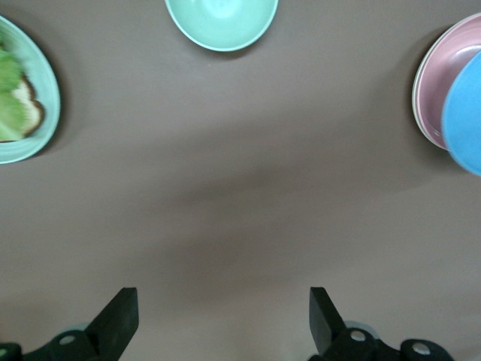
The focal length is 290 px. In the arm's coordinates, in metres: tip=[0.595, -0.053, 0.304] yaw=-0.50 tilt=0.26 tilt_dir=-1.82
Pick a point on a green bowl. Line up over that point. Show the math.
Green bowl: pixel (222, 22)
Where the gripper would land: (222, 157)
Error right in the picture ≈ 0.009 m
Error up in the picture ≈ 0.186 m
Picture right, in the arm's axes = (cos(yaw), sin(yaw)) = (cos(-0.50), sin(-0.50)) = (0.878, -0.479)
Picture up, in the arm's axes = (-sin(yaw), cos(yaw)) = (0.479, 0.878)
Move = error right × picture right + error up × picture up = 0.009 × (0.878, -0.479) + 0.186 × (0.479, 0.878) = (0.097, 0.159) m
Target = tip + move = (0.595, -0.053) + (0.097, 0.159) = (0.692, 0.106) m
Length of the move = √(0.097² + 0.159²) = 0.186 m
Lined up before the move (within 0.02 m)? 0.186 ≥ 0.02, so no
